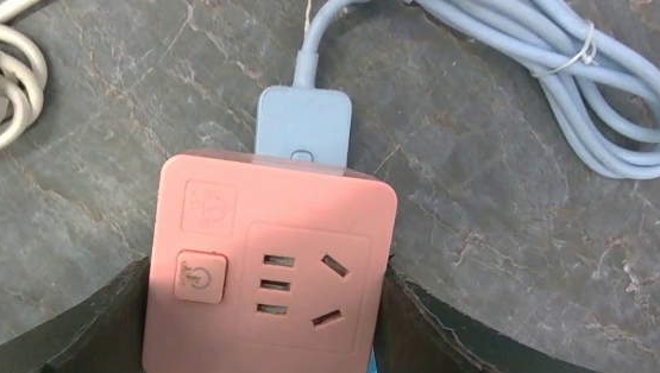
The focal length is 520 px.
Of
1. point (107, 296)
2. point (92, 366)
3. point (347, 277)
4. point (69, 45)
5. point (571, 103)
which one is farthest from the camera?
point (571, 103)

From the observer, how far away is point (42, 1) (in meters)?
0.232

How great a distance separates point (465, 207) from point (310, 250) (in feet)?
0.614

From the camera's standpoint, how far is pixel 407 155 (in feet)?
0.928

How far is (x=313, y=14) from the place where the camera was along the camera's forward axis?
10.24 inches

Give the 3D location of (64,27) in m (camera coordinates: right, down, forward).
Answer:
(-0.127, -0.076, 0.236)

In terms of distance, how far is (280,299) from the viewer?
12.5 cm

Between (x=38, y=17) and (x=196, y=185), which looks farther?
(x=38, y=17)

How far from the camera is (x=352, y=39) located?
266mm

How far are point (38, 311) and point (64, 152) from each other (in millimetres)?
88

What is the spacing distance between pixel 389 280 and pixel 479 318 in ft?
0.676

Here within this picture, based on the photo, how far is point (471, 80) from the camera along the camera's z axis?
0.283 m

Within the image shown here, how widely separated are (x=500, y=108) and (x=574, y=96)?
1.40 inches

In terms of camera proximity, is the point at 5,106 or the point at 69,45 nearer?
the point at 5,106

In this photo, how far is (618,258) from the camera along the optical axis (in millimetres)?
321

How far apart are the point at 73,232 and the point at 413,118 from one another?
18.8 cm

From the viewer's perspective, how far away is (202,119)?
257 mm

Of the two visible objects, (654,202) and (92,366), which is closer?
(92,366)

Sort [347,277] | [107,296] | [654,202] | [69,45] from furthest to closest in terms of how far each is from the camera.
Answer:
[654,202], [69,45], [347,277], [107,296]

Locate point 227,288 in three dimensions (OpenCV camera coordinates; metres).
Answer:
(-0.025, 0.025, 0.123)

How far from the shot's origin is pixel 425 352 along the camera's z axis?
95 mm

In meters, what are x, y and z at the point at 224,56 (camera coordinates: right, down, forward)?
(-0.053, -0.065, 0.254)
